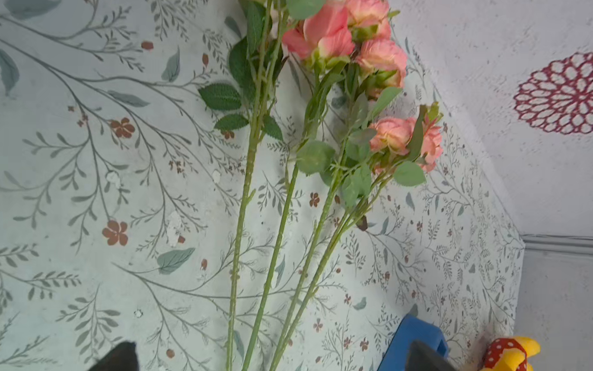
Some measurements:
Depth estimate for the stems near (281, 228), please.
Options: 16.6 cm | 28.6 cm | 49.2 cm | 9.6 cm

28.6 cm

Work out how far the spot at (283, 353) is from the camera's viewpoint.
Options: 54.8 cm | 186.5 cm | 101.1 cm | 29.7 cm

29.7 cm

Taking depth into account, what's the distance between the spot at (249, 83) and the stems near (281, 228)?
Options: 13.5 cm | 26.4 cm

13.5 cm

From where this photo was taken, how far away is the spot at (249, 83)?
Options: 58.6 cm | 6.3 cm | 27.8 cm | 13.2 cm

27.8 cm

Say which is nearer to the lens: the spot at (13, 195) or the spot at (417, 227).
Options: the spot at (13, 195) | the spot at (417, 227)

the spot at (13, 195)

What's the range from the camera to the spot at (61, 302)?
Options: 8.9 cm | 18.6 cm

18.6 cm

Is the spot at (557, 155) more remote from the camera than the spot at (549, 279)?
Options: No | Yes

No

